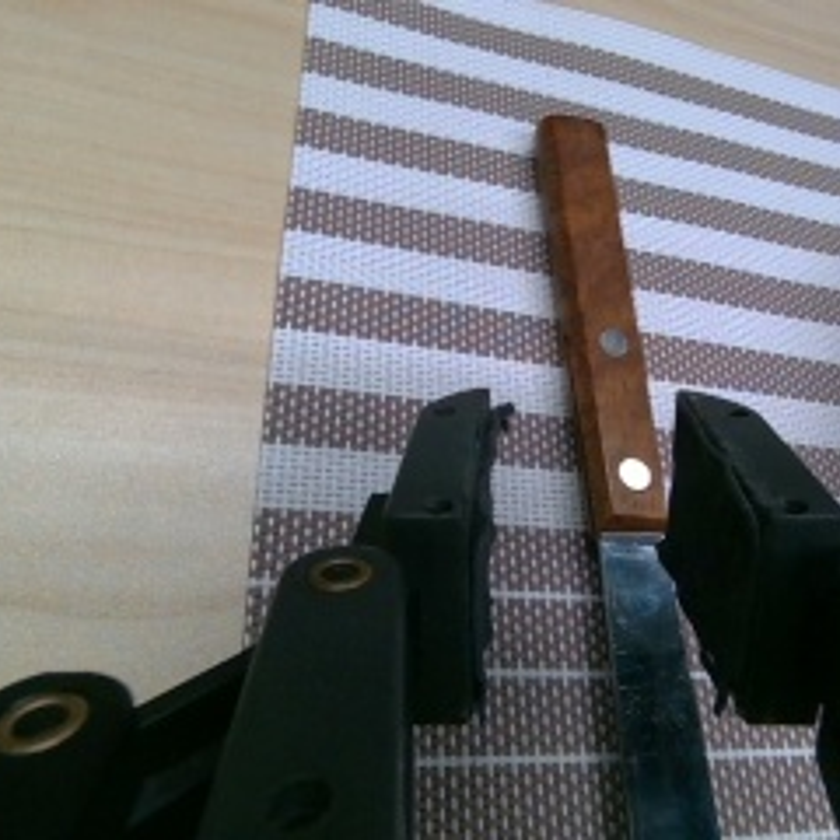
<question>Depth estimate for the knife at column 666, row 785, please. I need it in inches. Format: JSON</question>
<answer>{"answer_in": 5}</answer>
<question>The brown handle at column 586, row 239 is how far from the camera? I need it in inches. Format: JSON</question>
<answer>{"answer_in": 6}</answer>
